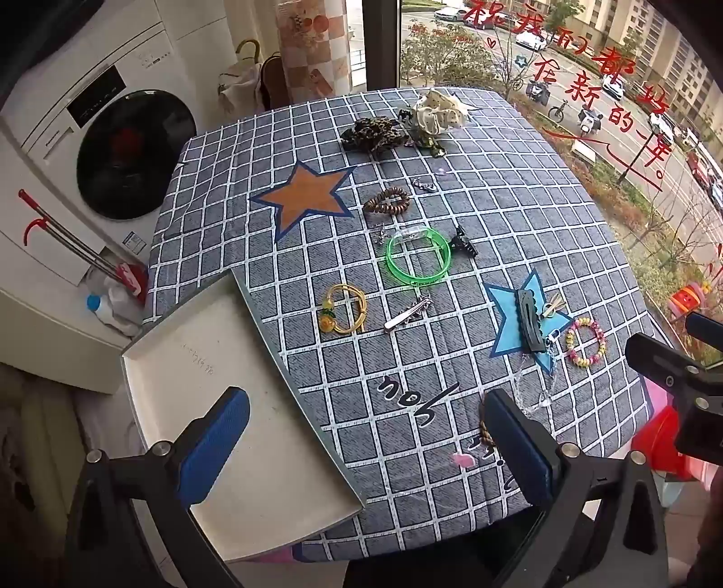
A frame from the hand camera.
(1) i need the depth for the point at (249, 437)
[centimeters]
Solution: 25.9
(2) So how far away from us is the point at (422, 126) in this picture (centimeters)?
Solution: 36.3
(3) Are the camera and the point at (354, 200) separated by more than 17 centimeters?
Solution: Yep
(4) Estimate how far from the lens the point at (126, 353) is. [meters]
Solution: 0.271
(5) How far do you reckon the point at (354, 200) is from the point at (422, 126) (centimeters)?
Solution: 17.2
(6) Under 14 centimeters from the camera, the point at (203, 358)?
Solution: Nope
